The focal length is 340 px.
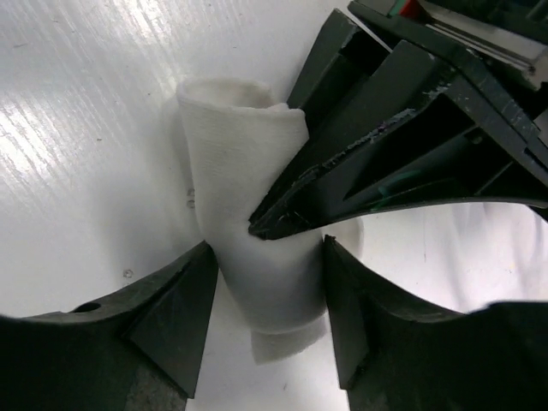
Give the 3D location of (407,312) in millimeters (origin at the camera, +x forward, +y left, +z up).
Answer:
(69, -26, -23)

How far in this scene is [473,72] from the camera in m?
0.081

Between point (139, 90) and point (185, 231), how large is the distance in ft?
0.197

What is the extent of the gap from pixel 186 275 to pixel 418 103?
0.080 m

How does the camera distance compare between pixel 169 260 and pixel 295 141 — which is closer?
pixel 295 141

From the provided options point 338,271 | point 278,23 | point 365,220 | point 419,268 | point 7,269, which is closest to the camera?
point 338,271

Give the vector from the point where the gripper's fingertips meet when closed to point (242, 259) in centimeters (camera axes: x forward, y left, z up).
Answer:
(-1.8, 1.0, -0.3)

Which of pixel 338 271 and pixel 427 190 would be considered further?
pixel 427 190

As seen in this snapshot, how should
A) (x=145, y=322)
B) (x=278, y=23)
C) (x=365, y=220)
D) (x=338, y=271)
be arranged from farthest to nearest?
(x=365, y=220), (x=278, y=23), (x=338, y=271), (x=145, y=322)

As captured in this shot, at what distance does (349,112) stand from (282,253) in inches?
2.34

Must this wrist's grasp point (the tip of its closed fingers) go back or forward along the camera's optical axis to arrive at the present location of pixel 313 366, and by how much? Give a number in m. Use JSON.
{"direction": "forward", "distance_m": 0.037}

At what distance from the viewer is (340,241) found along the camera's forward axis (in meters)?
0.177

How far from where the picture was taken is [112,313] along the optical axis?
6.8 cm

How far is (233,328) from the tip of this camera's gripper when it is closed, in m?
0.048

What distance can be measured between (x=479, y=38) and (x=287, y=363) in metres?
0.166

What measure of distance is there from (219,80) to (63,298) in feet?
0.347

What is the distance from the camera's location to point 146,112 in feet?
0.436

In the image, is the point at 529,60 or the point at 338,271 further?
the point at 338,271

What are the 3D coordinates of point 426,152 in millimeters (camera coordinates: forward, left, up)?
(105, -45, 16)

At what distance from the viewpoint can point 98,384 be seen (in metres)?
0.057

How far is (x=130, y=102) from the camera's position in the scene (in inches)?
5.12

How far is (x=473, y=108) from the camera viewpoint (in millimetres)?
88

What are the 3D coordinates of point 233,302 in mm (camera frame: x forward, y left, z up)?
(161, 23, -47)

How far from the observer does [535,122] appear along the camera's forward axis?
0.340 feet

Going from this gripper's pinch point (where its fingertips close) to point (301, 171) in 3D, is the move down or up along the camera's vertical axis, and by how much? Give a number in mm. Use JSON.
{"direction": "up", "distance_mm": 29}

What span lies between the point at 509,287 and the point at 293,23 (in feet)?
0.784

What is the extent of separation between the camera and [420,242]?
20.4cm
